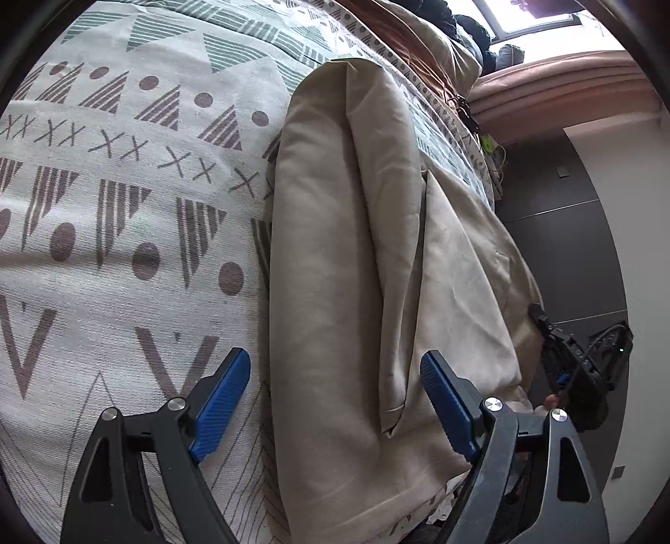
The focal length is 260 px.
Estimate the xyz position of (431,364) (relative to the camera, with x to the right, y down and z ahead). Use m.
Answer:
(0.043, 0.036, 0.104)

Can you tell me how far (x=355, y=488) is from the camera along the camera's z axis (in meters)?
0.11

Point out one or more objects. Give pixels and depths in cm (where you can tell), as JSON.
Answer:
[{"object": "bed", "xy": [104, 201]}, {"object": "beige garment", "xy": [344, 250], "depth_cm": 13.0}]

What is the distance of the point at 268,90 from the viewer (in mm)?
164

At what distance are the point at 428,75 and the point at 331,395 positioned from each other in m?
0.83

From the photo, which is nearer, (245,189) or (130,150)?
(130,150)

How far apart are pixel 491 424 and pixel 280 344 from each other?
9.3cm

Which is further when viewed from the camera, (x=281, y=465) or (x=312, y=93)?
(x=312, y=93)

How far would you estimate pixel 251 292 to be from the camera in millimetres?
130

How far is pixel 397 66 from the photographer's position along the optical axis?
39.6cm

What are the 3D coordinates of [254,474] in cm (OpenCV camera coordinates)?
(-4.2, 10.2, 10.5)

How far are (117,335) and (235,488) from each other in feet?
0.31

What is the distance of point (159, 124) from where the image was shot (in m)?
0.10

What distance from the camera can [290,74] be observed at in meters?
0.19

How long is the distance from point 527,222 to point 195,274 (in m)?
1.90

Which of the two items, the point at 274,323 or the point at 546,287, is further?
the point at 546,287

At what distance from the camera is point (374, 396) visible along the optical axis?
122mm

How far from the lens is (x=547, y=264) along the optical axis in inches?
47.84
